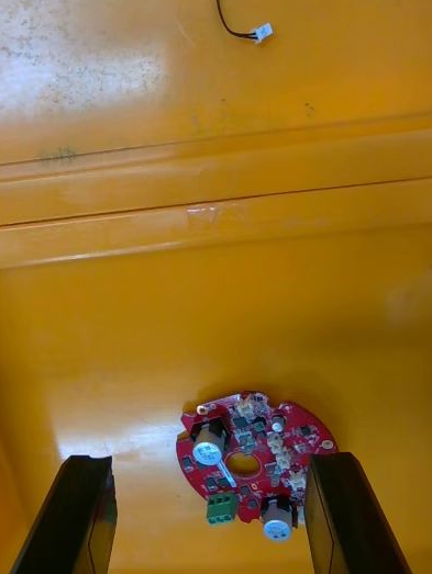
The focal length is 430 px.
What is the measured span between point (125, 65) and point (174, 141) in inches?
1.53

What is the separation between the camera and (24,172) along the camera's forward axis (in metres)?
0.202

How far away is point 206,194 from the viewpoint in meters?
0.142

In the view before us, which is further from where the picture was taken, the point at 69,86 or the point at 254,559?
the point at 254,559

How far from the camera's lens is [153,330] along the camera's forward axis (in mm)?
232

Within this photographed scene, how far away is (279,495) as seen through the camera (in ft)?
0.837

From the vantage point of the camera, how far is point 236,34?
0.595 feet

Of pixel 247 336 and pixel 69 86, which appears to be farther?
pixel 247 336

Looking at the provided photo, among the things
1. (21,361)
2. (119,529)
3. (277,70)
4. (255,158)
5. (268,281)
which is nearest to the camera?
(255,158)

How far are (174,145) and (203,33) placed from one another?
0.050 meters

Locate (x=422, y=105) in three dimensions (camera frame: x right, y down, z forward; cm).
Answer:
(9.3, -8.2, 18.9)

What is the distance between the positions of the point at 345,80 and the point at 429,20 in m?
0.042

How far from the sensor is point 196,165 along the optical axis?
0.139 metres

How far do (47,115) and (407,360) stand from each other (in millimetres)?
220

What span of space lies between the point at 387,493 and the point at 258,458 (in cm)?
8.7

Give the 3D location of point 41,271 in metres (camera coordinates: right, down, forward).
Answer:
(-0.090, -0.008, 0.222)

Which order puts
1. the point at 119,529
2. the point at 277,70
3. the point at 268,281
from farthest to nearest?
1. the point at 119,529
2. the point at 268,281
3. the point at 277,70

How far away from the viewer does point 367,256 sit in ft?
0.706

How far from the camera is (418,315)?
0.739 ft

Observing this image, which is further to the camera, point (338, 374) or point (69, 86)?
point (338, 374)

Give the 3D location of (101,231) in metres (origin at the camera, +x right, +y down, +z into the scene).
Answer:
(-0.039, -0.019, 0.148)

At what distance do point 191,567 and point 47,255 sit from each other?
24.5 centimetres

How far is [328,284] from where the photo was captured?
0.724 ft
